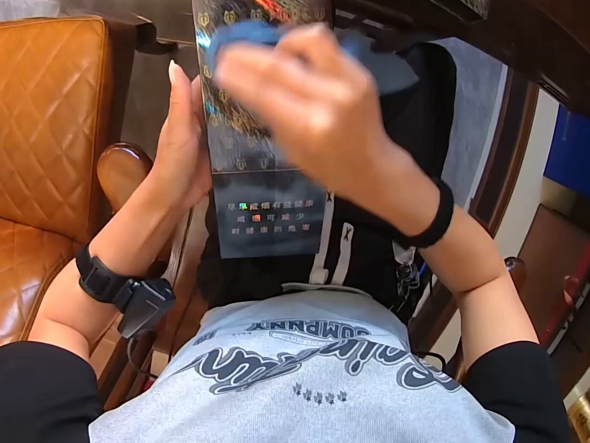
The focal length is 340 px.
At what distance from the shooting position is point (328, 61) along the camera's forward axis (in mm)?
186

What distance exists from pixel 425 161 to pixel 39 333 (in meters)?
0.565

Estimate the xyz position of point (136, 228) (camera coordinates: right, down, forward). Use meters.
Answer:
(-0.139, 0.008, 0.274)

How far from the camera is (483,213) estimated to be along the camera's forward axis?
99.4cm

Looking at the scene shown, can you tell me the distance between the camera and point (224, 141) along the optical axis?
37.7cm

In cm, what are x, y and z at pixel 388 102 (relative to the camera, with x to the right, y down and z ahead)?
(15.7, -18.0, 49.7)

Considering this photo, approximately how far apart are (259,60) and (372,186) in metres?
0.114

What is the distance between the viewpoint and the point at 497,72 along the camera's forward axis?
0.934m

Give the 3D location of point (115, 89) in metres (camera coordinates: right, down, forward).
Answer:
(-0.303, -0.228, 0.488)

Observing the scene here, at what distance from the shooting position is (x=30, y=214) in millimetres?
528

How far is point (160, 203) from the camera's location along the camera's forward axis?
0.888 feet

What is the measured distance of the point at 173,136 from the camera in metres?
0.239

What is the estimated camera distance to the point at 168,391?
186 mm

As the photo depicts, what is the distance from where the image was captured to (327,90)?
0.187 m

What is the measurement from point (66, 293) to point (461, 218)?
37.6cm
